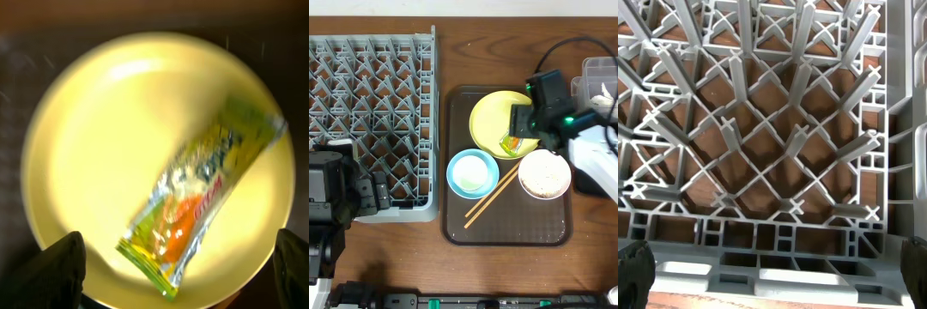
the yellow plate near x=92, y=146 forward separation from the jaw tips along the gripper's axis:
12.0 cm
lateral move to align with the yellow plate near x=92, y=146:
left: 6.2 cm
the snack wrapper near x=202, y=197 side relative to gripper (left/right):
right
